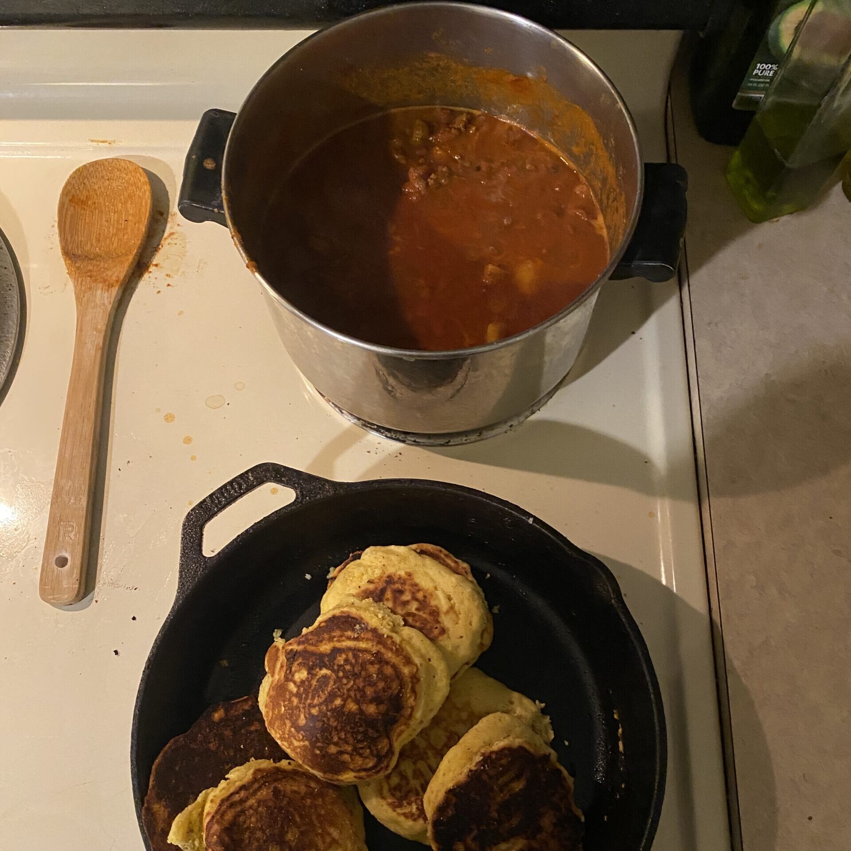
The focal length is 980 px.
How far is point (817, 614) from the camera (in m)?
0.632
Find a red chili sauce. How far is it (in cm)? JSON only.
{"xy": [432, 229], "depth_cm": 65.8}
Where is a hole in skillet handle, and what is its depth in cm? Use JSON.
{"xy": [228, 499], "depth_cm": 60.3}
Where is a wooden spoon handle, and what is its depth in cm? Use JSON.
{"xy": [76, 459], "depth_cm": 66.2}
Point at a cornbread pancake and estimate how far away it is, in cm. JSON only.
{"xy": [351, 690], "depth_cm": 56.7}
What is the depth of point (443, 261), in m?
0.648
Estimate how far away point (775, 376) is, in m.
0.686
